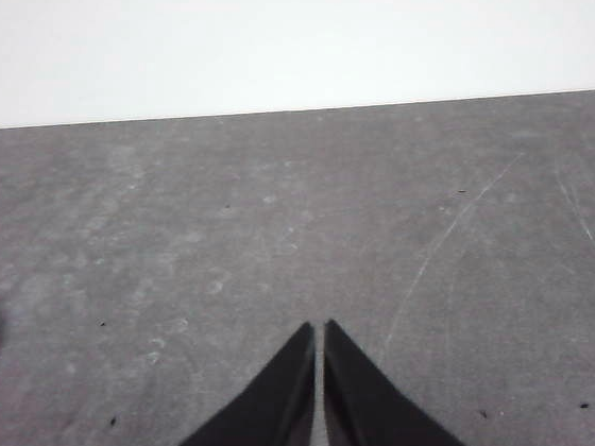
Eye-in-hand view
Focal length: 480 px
For pixel column 570, row 152 and pixel column 508, row 213, whose distance to the camera is larger?
pixel column 570, row 152

I'd like the distance from the camera to pixel column 92, row 434. I need it in centimetres. Digits only.
25.4

How far is pixel column 97, row 235 from where the picture was taken? I need it in centimetres. Digits only.
43.6

Judge whether pixel column 590, row 38 lies more than 50 cm away from the camera. Reply YES or NO.
YES

